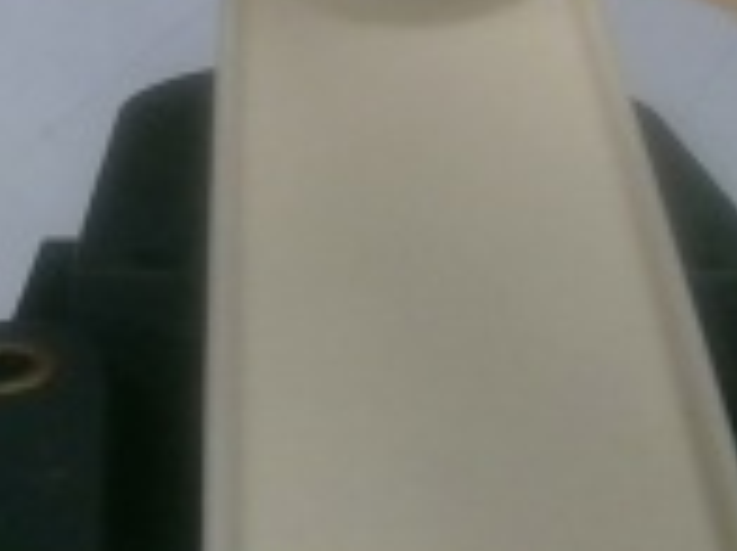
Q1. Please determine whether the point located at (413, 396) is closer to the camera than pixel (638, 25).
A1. yes

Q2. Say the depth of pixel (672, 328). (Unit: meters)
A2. 0.080 m

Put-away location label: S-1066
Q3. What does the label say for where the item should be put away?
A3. S-1066

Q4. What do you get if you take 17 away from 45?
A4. Taking 17 away from 45 leaves 28.

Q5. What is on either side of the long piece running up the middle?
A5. Dark, nearly black parts show on both sides of it.

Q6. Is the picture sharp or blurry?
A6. The picture is blurry, with soft edges throughout.

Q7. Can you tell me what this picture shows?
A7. It is a blurry close-up of a long, plain beige piece with raised edges, in front of dark parts and a pale grey background.

